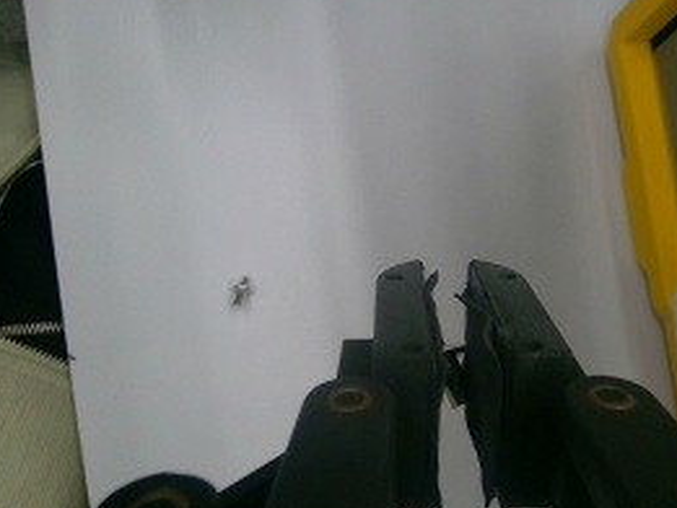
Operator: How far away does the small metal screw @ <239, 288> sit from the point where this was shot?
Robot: 28.6 cm
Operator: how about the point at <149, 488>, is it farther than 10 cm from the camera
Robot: no
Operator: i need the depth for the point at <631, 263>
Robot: 28.7 cm
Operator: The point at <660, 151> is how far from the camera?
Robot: 26.9 cm
